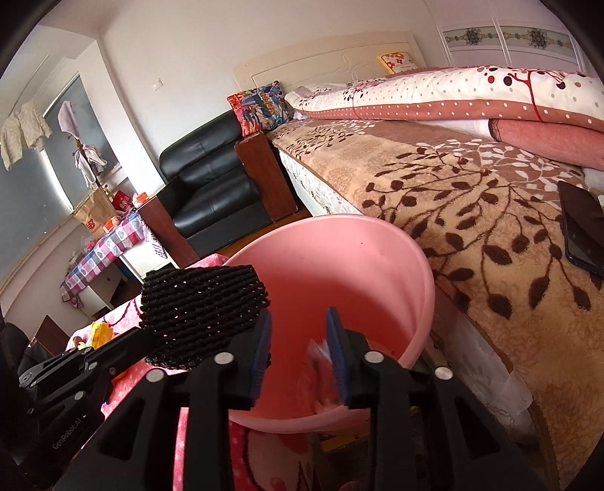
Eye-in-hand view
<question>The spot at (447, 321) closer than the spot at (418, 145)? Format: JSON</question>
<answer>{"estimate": true}</answer>
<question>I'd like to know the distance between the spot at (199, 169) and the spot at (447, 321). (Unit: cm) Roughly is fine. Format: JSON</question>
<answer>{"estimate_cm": 174}</answer>
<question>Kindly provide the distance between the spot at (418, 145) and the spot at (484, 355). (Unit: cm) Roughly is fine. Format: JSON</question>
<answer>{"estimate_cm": 35}</answer>
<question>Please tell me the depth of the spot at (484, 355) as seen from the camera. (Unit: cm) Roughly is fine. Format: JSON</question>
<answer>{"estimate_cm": 16}</answer>
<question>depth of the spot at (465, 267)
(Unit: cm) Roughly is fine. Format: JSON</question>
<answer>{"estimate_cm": 17}</answer>
